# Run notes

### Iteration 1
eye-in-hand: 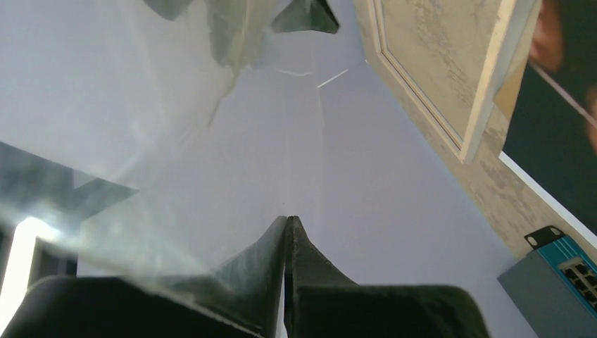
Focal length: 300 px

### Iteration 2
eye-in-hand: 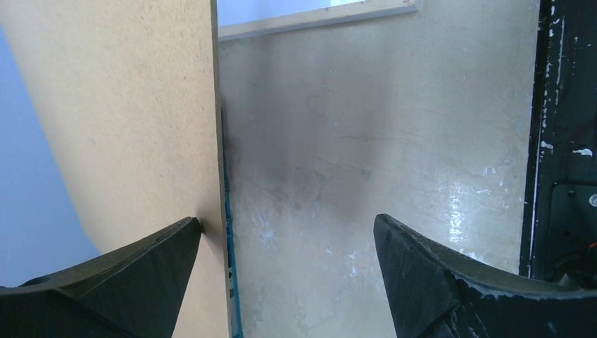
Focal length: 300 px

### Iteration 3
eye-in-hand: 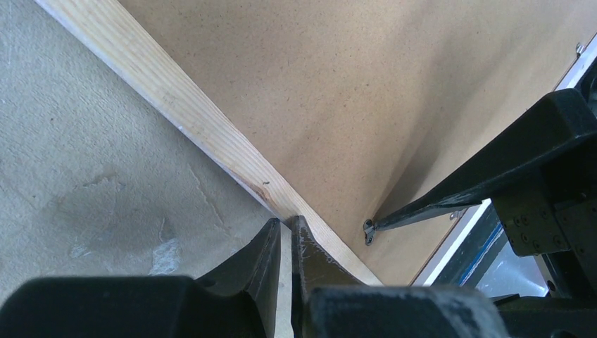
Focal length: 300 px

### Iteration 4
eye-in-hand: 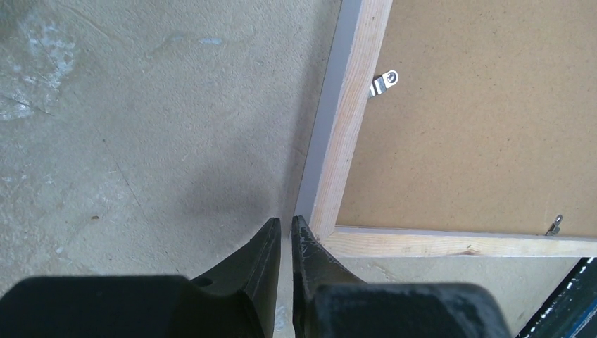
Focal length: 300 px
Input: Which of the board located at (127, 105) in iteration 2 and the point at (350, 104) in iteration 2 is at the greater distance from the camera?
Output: The point at (350, 104) in iteration 2.
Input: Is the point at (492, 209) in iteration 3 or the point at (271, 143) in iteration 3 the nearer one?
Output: The point at (271, 143) in iteration 3.
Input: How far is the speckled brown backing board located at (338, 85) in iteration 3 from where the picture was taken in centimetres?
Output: Approx. 14.8 cm.
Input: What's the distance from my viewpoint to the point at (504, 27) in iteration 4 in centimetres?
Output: Approx. 17.5 cm.
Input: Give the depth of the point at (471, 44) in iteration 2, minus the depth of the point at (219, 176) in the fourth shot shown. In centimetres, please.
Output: 18.2 cm.
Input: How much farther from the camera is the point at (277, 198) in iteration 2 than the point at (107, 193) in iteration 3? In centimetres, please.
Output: 38.1 cm.
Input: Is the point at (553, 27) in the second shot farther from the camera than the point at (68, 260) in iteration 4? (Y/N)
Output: Y.
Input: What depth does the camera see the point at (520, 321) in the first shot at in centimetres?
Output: Approx. 59.3 cm.
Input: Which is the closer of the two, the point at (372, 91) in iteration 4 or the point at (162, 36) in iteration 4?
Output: The point at (162, 36) in iteration 4.
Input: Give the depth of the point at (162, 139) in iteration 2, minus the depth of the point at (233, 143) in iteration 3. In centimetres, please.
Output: 2.0 cm.
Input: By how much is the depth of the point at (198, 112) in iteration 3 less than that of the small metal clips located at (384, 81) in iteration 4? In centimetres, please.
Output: 4.8 cm.
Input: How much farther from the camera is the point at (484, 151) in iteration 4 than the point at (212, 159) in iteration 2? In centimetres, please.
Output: 7.9 cm.
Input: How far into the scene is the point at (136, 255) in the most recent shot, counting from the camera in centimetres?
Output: Approx. 14.6 cm.
